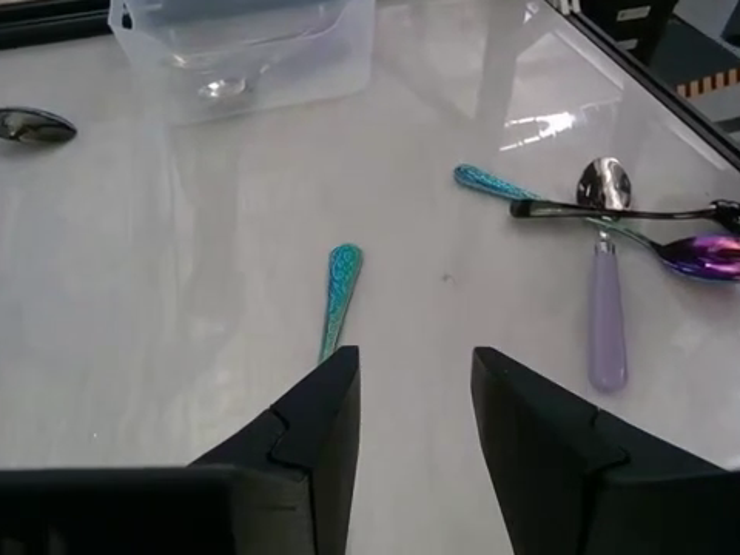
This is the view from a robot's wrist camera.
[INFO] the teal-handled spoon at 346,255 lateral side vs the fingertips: left
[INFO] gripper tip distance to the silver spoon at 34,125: 43.5cm
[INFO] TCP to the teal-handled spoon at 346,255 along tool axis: 20.8cm
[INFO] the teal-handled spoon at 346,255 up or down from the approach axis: down
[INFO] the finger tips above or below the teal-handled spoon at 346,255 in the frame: below
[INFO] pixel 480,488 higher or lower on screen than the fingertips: lower
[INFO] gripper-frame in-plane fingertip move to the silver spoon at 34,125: left: 28.6cm / up: 3.8cm
